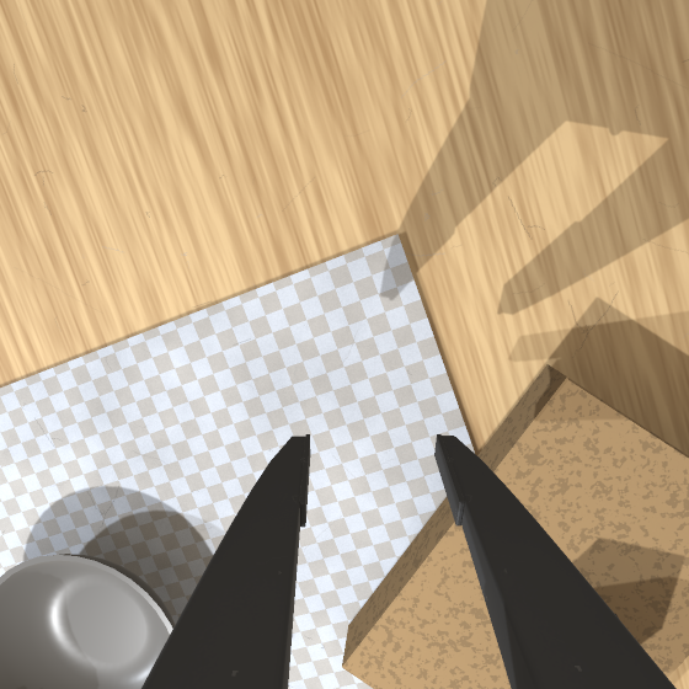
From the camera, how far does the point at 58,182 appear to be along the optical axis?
0.232 metres

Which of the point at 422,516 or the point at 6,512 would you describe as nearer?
the point at 422,516

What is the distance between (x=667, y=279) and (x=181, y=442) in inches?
9.46

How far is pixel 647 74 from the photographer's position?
193 millimetres

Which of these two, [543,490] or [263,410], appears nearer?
[543,490]

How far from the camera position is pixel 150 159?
22.4 cm

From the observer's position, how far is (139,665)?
10.28 inches

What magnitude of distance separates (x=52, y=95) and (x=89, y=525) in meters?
0.221

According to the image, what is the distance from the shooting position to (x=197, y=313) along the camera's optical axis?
0.755 feet

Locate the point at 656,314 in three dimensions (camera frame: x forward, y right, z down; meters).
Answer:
(0.206, 0.137, -0.013)

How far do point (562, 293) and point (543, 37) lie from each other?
10.7 cm

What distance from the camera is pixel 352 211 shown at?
0.709 ft

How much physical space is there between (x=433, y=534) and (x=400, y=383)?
0.070 m

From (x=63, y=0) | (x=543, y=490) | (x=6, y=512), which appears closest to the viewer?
(x=543, y=490)

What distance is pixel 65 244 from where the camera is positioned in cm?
23.6

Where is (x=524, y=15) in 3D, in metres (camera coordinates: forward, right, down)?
(0.195, 0.075, -0.137)

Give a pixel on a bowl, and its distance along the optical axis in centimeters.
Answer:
[78,625], 26.2 centimeters

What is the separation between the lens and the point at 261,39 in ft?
0.688

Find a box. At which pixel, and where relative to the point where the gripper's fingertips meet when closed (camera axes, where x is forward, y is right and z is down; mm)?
[583, 506], offset (17, 87, 29)
